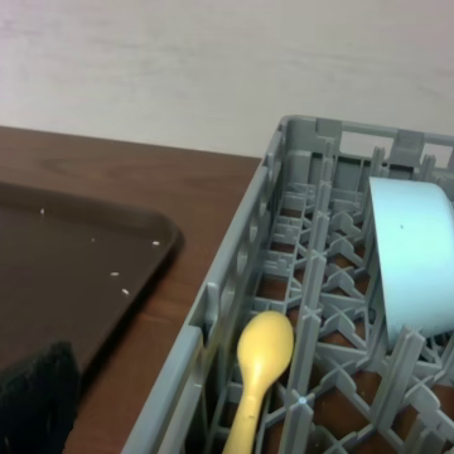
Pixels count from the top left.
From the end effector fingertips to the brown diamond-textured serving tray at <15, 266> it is 342 millimetres.
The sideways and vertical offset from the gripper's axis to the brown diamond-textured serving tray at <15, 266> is 225 millimetres left and 109 millimetres down.
